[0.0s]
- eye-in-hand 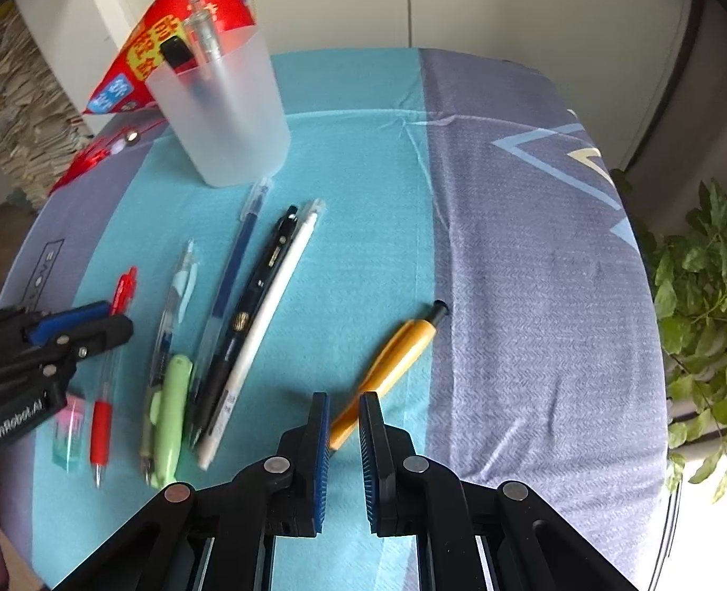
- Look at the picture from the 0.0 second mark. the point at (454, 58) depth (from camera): 28.5 cm.
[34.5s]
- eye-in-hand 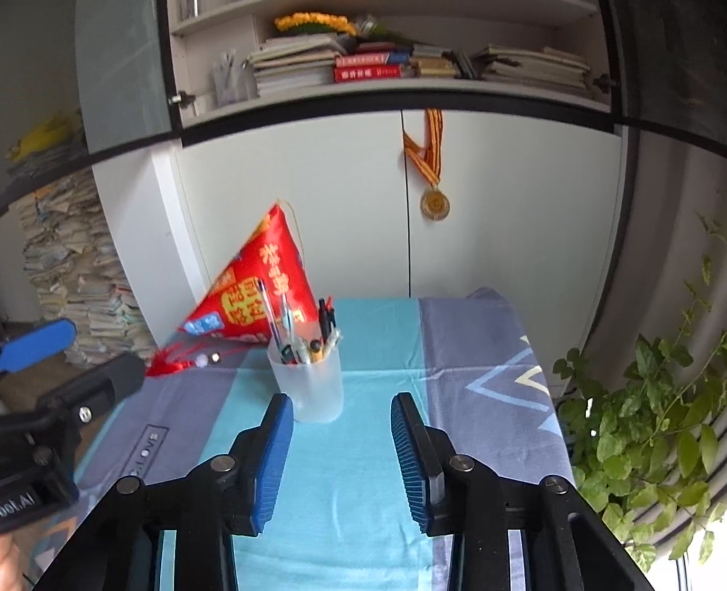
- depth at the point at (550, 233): 65.3 cm.
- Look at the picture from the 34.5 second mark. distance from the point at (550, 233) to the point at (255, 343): 65.9 cm.
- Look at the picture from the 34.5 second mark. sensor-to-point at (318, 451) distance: 30.7 cm.
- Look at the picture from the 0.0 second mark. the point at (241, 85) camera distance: 14.0 cm.
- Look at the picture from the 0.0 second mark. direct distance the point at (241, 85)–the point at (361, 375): 16.2 cm.
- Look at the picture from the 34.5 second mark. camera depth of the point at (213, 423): 33.9 cm.
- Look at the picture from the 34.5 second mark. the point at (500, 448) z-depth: 28.9 cm.
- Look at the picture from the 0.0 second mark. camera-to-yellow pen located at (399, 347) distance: 14.0 cm.
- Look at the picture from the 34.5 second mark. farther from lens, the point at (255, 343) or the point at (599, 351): The point at (599, 351).
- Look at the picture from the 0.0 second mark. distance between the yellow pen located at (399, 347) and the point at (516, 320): 6.0 cm.
